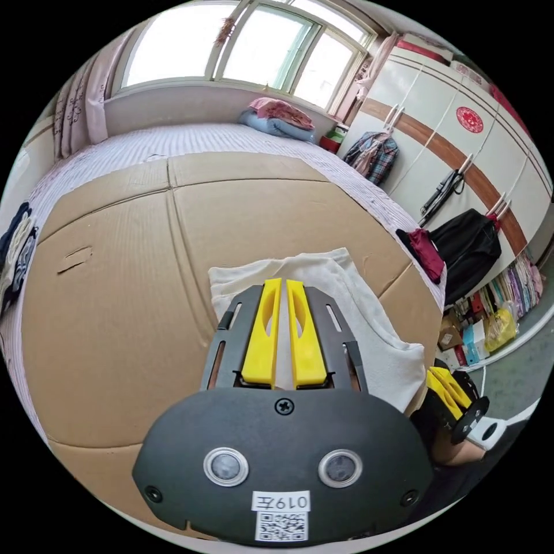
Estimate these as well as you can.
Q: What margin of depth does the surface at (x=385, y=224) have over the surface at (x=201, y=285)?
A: My estimate is 49.3 centimetres.
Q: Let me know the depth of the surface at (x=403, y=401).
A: It's 24.0 centimetres away.
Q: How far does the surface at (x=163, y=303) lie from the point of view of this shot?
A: It's 23.7 centimetres away.
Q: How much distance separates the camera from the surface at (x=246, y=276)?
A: Maybe 30.0 centimetres.
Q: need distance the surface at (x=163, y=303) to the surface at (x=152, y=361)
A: 10.0 centimetres or so.
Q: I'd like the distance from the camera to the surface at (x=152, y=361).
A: It's 18.3 centimetres away.
